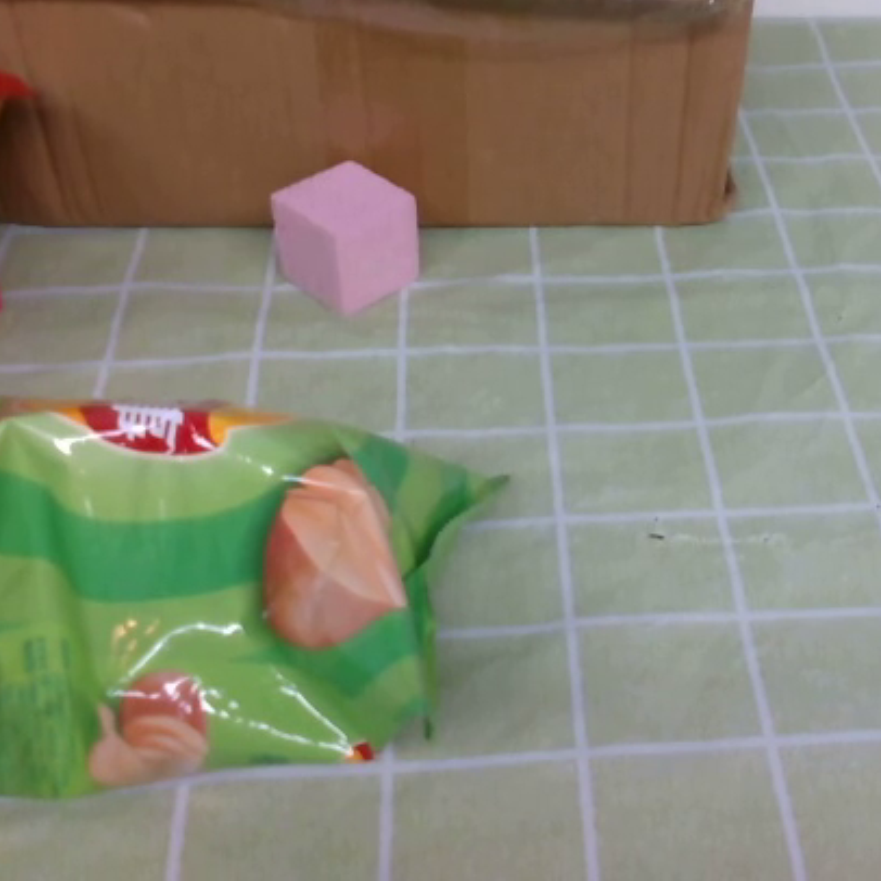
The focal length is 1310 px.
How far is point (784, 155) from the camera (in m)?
0.56
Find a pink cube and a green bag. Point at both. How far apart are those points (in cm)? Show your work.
Pink cube: at (346, 233), depth: about 45.1 cm
Green bag: at (152, 602), depth: about 30.1 cm
Offset in the image plane: about 10.3 cm
Depth offset = 45.1 - 30.1 = 15.0 cm
Distance = sqrt(offset in the image plane^2 + depth offset^2) = sqrt(10.3^2 + 15.0^2) = 18.2 cm
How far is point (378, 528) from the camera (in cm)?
29.5
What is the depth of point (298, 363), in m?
0.45
